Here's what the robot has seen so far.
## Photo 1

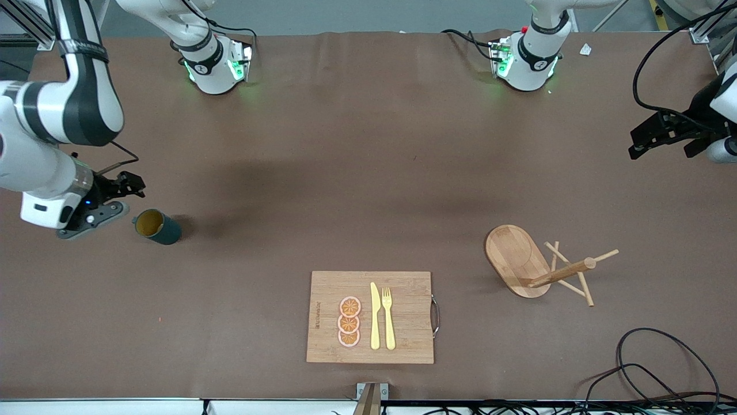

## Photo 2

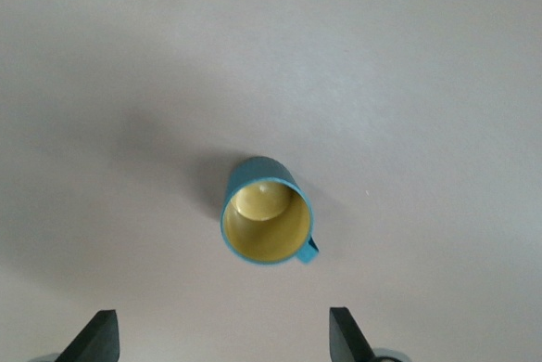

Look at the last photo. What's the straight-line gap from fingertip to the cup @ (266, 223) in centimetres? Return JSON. {"answer_cm": 22.9}
